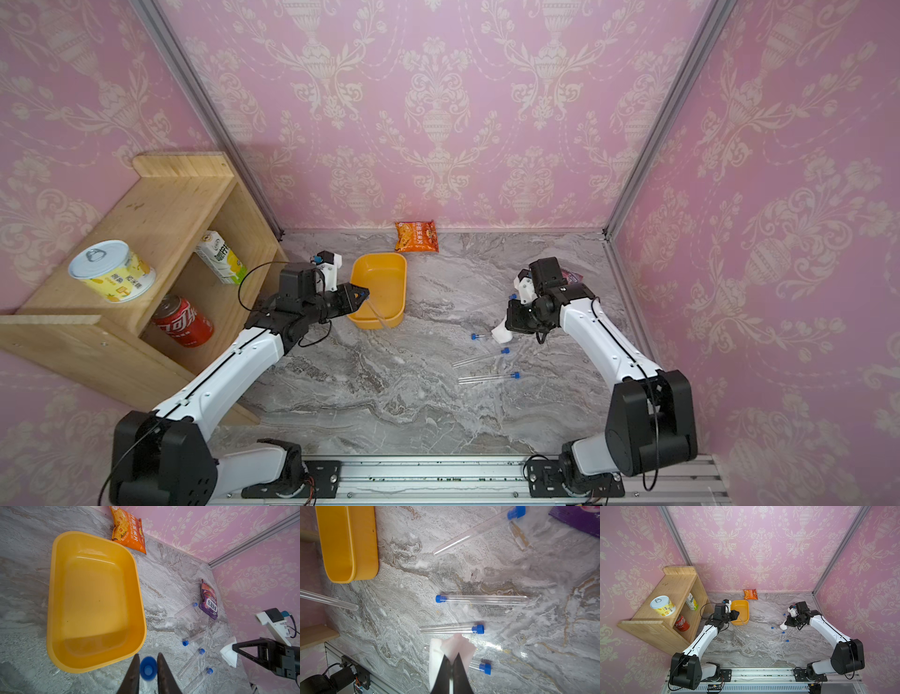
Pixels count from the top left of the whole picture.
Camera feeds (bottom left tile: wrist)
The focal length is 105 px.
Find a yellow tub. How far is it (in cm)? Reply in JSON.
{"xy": [49, 603], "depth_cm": 15.3}
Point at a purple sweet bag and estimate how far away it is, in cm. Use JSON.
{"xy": [209, 602], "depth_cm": 51.1}
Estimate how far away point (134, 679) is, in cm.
6.7
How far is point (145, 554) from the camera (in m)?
0.41
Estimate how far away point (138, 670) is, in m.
0.08
